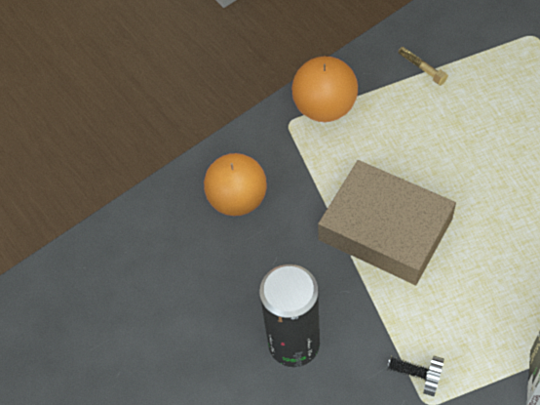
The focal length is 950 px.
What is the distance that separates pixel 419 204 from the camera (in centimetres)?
100.8

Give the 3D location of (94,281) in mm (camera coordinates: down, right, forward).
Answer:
(86, -191, 1027)

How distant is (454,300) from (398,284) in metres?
0.060

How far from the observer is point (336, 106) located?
1.069 m

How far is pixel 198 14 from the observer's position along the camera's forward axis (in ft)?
7.971

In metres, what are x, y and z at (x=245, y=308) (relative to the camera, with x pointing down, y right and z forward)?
(0.112, -0.026, 1.001)

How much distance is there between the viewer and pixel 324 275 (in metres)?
1.015

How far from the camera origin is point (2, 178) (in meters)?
2.210

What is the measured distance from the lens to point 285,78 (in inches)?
90.87

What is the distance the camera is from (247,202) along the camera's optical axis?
40.05 inches

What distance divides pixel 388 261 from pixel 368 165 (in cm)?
11.3

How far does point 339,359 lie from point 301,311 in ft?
0.447

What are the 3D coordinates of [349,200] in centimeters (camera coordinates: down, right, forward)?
(-0.2, 8.5, 101.6)

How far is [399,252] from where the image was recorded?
38.63 inches

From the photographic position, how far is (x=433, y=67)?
1.131 meters
